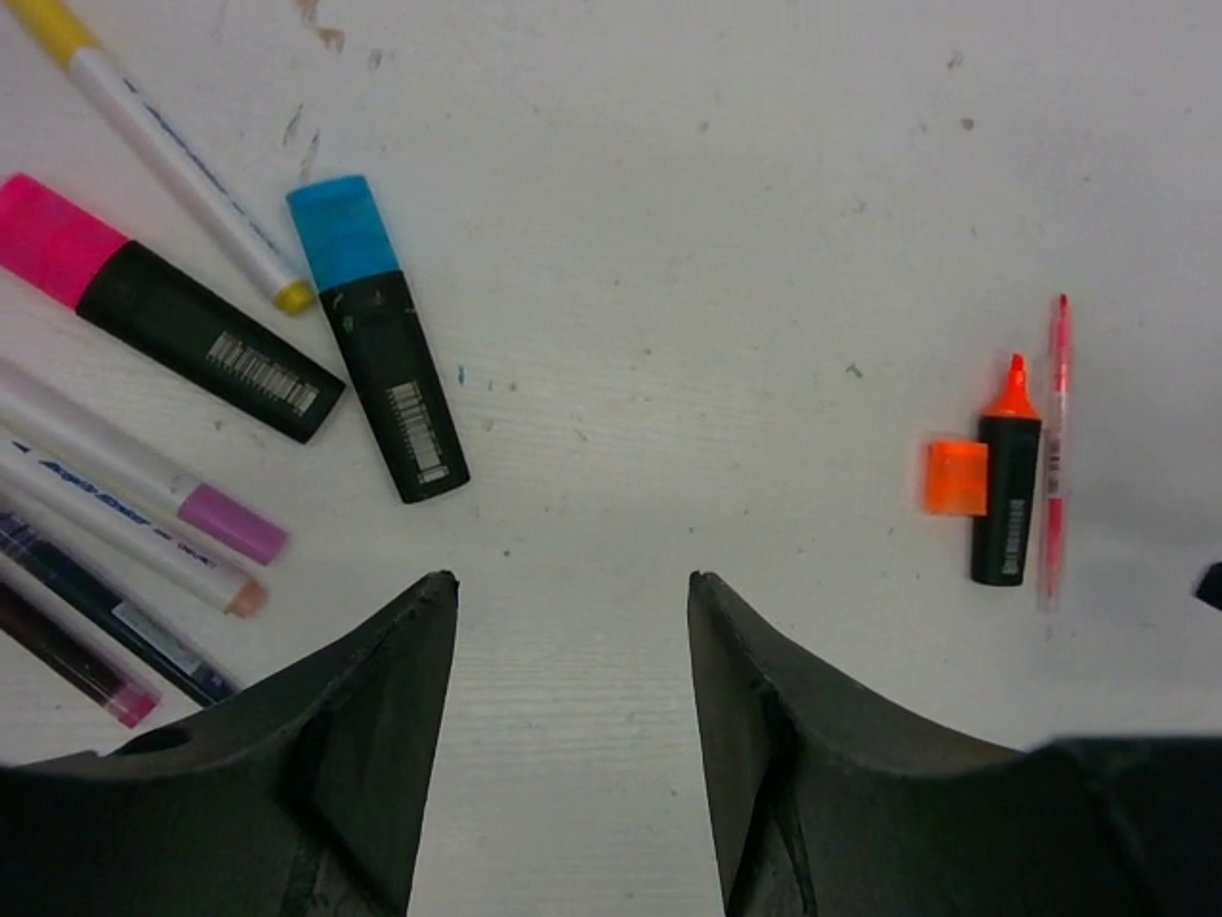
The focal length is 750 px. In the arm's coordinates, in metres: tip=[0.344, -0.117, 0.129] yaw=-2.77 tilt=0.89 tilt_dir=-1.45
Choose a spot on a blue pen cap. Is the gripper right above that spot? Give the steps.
Blue pen cap: pixel (337, 218)
Going straight down, the gripper lands at: (498, 536)
Error right in the image ~ -0.053 m
Error up in the image ~ 0.101 m
Image right, in the arm's axes = (cos(yaw), sin(yaw)) = (cos(-2.77), sin(-2.77)) = (-0.932, -0.363)
Image up, in the arm's axes = (-sin(yaw), cos(yaw)) = (0.363, -0.932)
Move = error right * image right + error up * image up = -0.053 * (-0.932, -0.363) + 0.101 * (0.363, -0.932) = (0.086, -0.075) m
Target = tip + move = (0.344, -0.117) + (0.086, -0.075) = (0.430, -0.192) m
Distance to move = sqrt(0.086**2 + (-0.075)**2) = 0.114 m
Lined up (within 0.02 m)? 0.114 >= 0.02, so no
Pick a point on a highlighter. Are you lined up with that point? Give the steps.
Highlighter: pixel (1007, 421)
Going straight down, the gripper lands at: (498, 536)
Error right in the image ~ 0.211 m
Error up in the image ~ 0.044 m
Image right, in the arm's axes = (cos(yaw), sin(yaw)) = (cos(-2.77), sin(-2.77)) = (-0.932, -0.363)
Image up, in the arm's axes = (-sin(yaw), cos(yaw)) = (0.363, -0.932)
Move = error right * image right + error up * image up = 0.211 * (-0.932, -0.363) + 0.044 * (0.363, -0.932) = (-0.181, -0.118) m
Target = tip + move = (0.344, -0.117) + (-0.181, -0.118) = (0.163, -0.235) m
Distance to move = sqrt((-0.181)**2 + (-0.118)**2) = 0.216 m
Lined up (within 0.02 m)? 0.216 >= 0.02, so no
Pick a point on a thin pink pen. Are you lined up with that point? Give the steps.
Thin pink pen: pixel (1062, 319)
Going straight down, the gripper lands at: (498, 536)
Error right in the image ~ 0.252 m
Error up in the image ~ 0.092 m
Image right, in the arm's axes = (cos(yaw), sin(yaw)) = (cos(-2.77), sin(-2.77)) = (-0.932, -0.363)
Image up, in the arm's axes = (-sin(yaw), cos(yaw)) = (0.363, -0.932)
Move = error right * image right + error up * image up = 0.252 * (-0.932, -0.363) + 0.092 * (0.363, -0.932) = (-0.201, -0.177) m
Target = tip + move = (0.344, -0.117) + (-0.201, -0.177) = (0.143, -0.294) m
Distance to move = sqrt((-0.201)**2 + (-0.177)**2) = 0.268 m
Lined up (within 0.02 m)? 0.268 >= 0.02, so no
